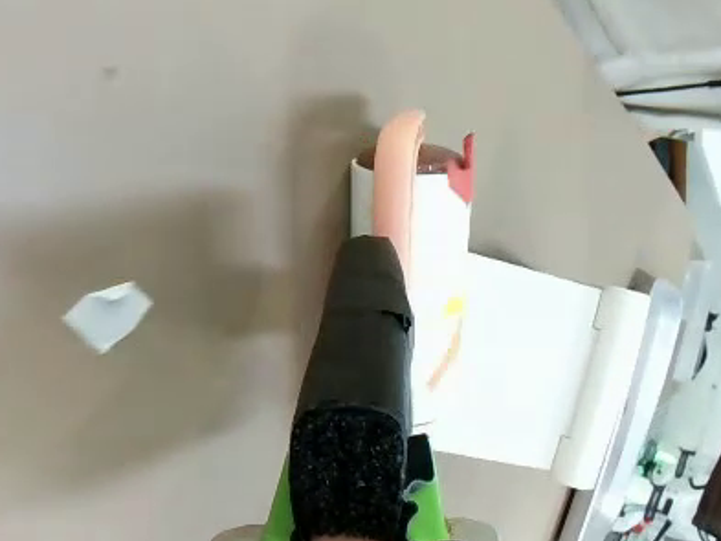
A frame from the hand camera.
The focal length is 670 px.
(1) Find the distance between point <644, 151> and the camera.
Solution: about 637 millimetres
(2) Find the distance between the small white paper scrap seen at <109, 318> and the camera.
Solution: about 176 millimetres
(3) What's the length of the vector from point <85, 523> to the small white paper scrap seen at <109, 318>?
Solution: about 67 millimetres
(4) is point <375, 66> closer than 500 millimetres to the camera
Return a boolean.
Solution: true
